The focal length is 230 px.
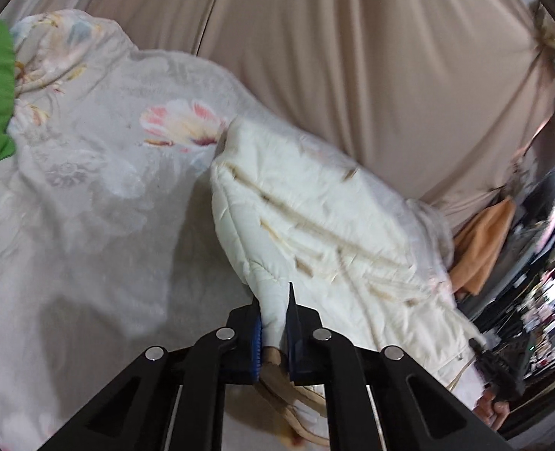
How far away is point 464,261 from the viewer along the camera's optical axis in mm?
783

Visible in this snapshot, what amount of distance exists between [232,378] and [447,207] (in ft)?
3.49

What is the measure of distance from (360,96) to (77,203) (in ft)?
2.27

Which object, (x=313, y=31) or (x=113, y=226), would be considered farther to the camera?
(x=313, y=31)

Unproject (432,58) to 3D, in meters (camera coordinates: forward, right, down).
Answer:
(0.421, 0.434, -0.470)

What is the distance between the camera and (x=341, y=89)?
562 millimetres

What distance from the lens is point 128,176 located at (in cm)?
27.5

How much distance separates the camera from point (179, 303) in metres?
0.22

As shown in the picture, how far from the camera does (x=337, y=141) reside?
28.25 inches

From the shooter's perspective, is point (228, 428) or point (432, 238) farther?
point (432, 238)

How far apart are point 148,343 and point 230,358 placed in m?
0.16

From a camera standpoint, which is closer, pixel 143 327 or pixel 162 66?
pixel 143 327

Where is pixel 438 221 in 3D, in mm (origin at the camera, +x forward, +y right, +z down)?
(811, 669, -21)

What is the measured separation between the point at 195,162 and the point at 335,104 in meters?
0.46

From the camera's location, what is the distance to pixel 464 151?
656 mm

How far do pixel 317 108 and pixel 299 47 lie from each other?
196mm

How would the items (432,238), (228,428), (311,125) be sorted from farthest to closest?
1. (432,238)
2. (311,125)
3. (228,428)

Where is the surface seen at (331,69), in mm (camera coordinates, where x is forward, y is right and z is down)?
(515, 146, -418)

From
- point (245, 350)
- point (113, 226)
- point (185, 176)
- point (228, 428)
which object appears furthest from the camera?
point (185, 176)

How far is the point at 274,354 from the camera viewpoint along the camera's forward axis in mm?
85

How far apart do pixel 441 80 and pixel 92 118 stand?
0.87 meters

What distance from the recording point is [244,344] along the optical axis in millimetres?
76

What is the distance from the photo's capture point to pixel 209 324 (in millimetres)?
218
